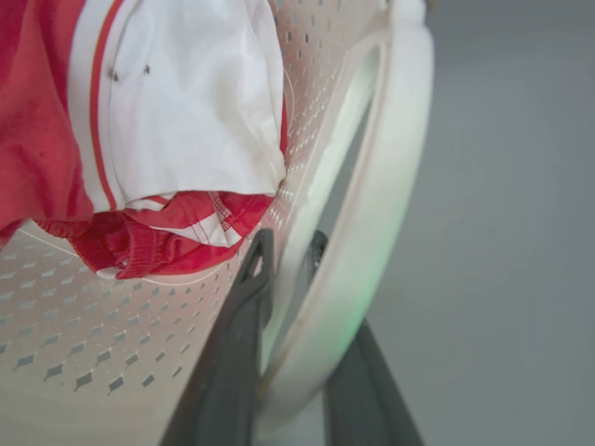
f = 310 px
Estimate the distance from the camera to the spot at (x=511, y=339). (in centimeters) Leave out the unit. 41.6
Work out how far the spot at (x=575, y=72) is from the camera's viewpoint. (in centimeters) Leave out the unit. 45.9
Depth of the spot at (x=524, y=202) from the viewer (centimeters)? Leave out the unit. 43.4
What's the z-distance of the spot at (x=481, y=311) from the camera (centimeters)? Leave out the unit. 41.3
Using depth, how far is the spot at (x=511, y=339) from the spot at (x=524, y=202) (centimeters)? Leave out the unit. 18.9
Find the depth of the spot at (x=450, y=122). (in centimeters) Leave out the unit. 42.7
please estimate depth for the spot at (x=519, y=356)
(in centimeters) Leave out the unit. 41.5
